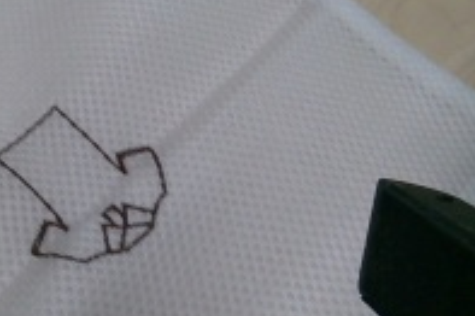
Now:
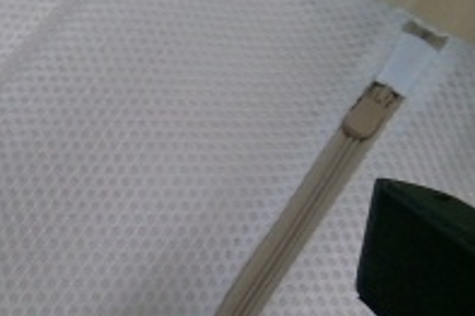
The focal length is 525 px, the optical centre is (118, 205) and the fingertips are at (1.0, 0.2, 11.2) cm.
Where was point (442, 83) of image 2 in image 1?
out of view
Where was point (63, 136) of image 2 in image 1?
[227, 203]
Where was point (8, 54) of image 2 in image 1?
[178, 122]
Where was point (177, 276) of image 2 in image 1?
out of view
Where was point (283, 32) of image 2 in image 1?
[420, 130]
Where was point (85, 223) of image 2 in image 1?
[242, 283]
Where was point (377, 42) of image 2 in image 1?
out of view
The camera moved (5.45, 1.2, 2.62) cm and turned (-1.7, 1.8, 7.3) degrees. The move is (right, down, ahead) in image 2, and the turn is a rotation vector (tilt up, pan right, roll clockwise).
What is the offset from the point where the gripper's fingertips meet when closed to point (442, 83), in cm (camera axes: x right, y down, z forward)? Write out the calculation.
In image 1: out of view, so can't triangulate
Depth ≈ 19.7 cm
Right of the camera = (x - centre x) × depth / focal length = (442 - 118) × 19.7 / 525 = 12.2 cm
Down from the camera = (y - centre y) × depth / focal length = (83 - 205) × 19.7 / 525 = -4.6 cm
Offset = (right, down, depth) - fingertips = (12.2, -4.6, 19.7) - (1.0, 0.2, 11.2) = (11.2, -4.8, 8.5) cm
Is that point where the fingertips would close? no
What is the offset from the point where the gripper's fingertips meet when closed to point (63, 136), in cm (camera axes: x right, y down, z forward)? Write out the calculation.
In image 1: (227, 203)
Lens distortion: small
Without the rotation = (227, 203) rotated by (1.7, -1.8, -7.3) degrees = (208, 175)
Parallax in x = 208 - 63 = 145 px
Pixels from centre = 208 - 118 = 90 px
Depth = (focal length × move right - pixels from centre × move ahead) / parallax = (525 × 5.45 - 90 × 2.62) / 145 = (2861.25 - 235.8) / 145 = 2625.45 / 145 = 18.1 cm
Right of the camera = (x - centre x) × depth / focal length = (63 - 118) × 18.1 / 525 = -1.9 cm
Down from the camera = (y - centre y) × depth / focal length = (136 - 205) × 18.1 / 525 = -2.4 cm
Offset = (right, down, depth) - fingertips = (-1.9, -2.4, 18.1) - (1.0, 0.2, 11.2) = (-2.9, -2.6, 6.9) cm
Is that point where the fingertips would close? no
